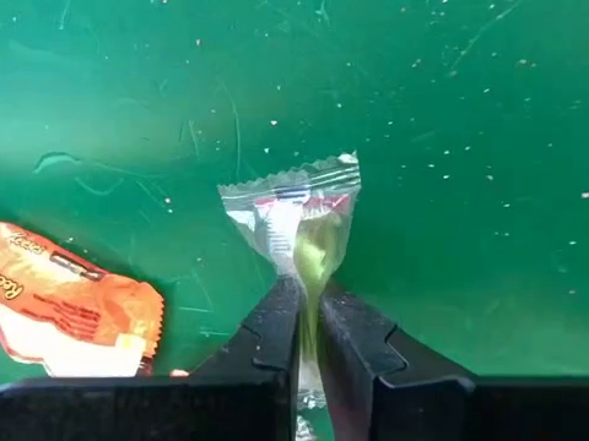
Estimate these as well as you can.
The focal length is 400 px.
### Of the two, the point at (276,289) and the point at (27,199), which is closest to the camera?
point at (276,289)

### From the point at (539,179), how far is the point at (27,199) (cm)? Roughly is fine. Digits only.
16

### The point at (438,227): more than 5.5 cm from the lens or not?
yes

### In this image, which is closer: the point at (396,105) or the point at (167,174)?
point at (396,105)

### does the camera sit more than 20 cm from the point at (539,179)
no

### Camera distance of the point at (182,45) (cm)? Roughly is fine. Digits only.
10

